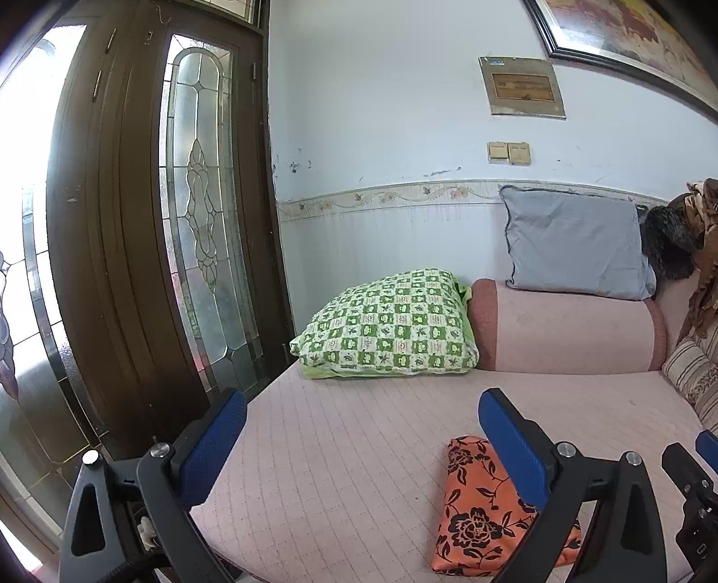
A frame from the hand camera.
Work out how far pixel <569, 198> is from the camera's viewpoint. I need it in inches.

Looks like 30.0 in.

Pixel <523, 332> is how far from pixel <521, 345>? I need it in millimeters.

Looks like 40 mm.

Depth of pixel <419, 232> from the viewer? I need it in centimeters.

About 111.4 cm.

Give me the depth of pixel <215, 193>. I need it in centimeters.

94.9 cm from the camera.

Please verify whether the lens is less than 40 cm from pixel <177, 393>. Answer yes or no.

no

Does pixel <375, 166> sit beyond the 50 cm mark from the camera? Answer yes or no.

yes

